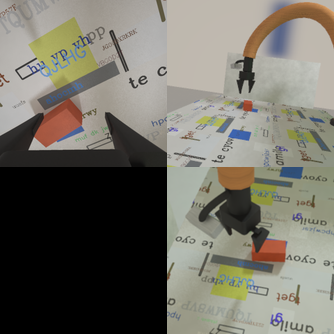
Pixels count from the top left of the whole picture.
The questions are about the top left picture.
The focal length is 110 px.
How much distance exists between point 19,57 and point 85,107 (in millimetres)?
137

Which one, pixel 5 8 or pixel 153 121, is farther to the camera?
pixel 153 121

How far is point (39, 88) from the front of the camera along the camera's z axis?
0.192 metres

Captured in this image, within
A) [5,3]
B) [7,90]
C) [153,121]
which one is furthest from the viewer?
[153,121]

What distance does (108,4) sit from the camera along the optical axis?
0.153 m

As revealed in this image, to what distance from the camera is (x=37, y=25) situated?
0.526 feet

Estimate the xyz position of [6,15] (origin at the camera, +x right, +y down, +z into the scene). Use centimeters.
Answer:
(-10.7, -9.4, 15.6)

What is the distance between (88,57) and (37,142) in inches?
7.72

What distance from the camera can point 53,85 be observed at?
0.190 metres

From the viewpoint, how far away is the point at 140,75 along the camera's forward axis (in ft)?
0.607

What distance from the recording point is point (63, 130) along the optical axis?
179mm

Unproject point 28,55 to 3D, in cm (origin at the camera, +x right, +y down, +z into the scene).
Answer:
(-8.4, -4.4, 17.3)

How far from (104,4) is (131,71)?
10.6 centimetres

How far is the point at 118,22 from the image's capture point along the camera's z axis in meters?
0.160

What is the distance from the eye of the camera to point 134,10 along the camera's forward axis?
155 millimetres

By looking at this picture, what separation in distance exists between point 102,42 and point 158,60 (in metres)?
0.095

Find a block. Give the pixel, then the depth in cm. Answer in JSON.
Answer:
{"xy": [59, 123], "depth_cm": 17.4}

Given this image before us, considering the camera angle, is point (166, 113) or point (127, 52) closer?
point (127, 52)
